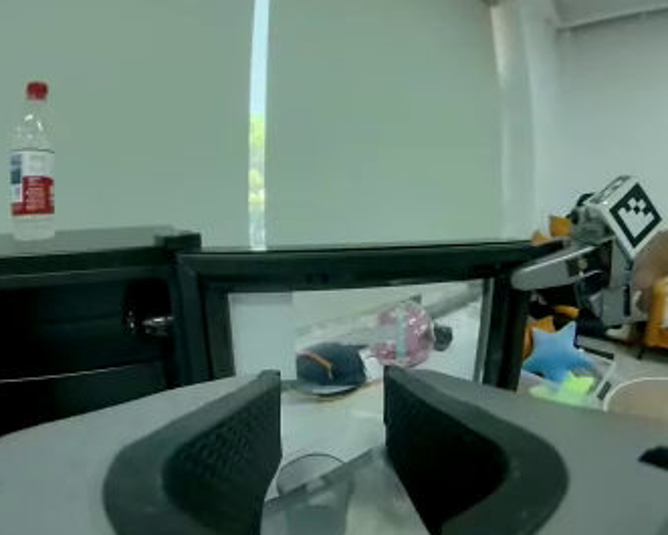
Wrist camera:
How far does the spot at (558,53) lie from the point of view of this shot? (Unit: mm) 1966 millimetres
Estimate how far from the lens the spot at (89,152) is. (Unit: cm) 65 centimetres
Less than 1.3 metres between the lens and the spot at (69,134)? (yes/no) yes
